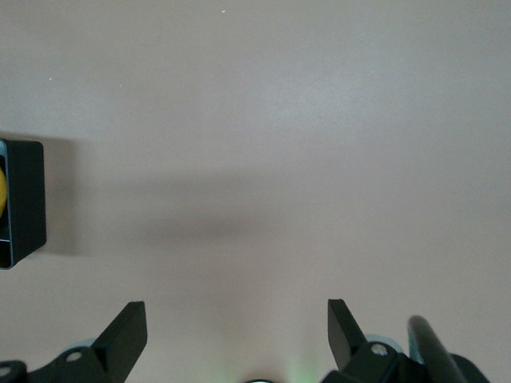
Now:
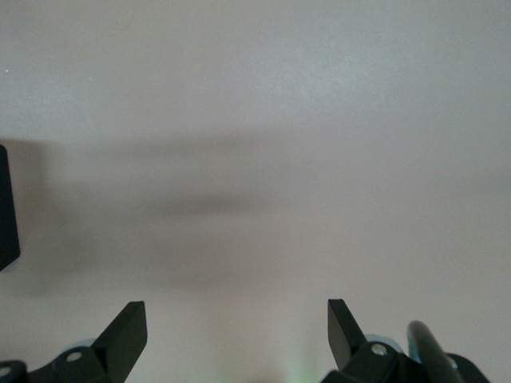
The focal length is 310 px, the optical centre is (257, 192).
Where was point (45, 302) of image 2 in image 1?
[63, 290]
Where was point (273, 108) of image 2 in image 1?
[279, 114]
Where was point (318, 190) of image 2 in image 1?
[318, 187]
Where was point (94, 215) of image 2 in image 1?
[115, 207]
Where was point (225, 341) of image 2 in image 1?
[229, 333]
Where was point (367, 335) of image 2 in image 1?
on the gripper
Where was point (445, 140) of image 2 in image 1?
[432, 144]
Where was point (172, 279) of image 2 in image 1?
[183, 270]
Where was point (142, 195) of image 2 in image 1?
[159, 190]
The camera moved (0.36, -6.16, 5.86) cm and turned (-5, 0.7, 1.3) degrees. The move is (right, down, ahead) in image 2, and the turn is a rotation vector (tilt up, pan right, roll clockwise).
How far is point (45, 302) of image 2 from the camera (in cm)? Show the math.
In image 1: (63, 290)
Lens distortion: small
With the camera's turn undone = (63, 290) rotated by (5, -0.7, -1.3) degrees = (64, 266)
Parallax in y = 266 − 302 = -36 px
Pixels from centre = 266 − 192 = 74 px
Depth = (focal length × move down − pixels from centre × move ahead) / parallax = (310 × (-6.16) − 74 × 5.86) / (-36) = (-1909.6 − 433.64) / (-36) = -2343.24 / (-36) = 65.1 cm
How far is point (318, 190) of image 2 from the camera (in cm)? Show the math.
In image 1: (318, 187)
Lens distortion: small
With the camera's turn undone = (318, 187) rotated by (5, -0.7, -1.3) degrees = (314, 159)
Parallax in y = 159 − 190 = -31 px
Pixels from centre = 159 − 192 = -33 px
Depth = (focal length × move down − pixels from centre × move ahead) / parallax = (310 × (-6.16) − (-33) × 5.86) / (-31) = (-1909.6 − (-193.38)) / (-31) = -1716.22 / (-31) = 55.4 cm
